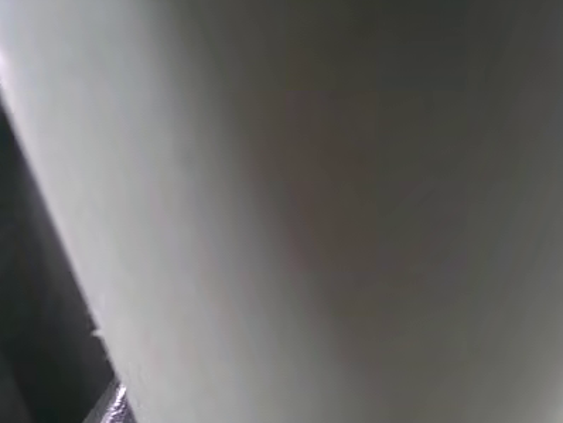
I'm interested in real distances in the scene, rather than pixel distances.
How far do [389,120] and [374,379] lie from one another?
2.6 cm

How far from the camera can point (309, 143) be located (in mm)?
44

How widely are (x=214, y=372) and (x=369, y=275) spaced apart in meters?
0.019

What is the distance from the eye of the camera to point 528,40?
4.2cm

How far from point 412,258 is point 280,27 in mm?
22

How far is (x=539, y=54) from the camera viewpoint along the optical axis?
0.043 meters

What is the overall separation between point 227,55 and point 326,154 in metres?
0.010

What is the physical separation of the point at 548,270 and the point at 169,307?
0.035m

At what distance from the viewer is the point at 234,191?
47 mm

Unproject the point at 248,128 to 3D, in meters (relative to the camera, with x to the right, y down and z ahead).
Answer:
(-0.003, -0.006, 0.044)

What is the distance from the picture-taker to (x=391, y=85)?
0.138ft

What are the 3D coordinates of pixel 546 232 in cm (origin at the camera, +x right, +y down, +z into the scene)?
(2.3, 0.2, 4.9)

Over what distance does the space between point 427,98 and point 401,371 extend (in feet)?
0.086

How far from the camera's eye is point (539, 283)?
2.03 inches

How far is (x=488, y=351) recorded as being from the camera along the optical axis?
0.054m

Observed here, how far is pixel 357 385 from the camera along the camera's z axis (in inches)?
2.15

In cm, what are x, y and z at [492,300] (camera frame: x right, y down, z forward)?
(1.9, 0.8, 5.1)

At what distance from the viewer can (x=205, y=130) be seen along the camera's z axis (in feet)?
0.148
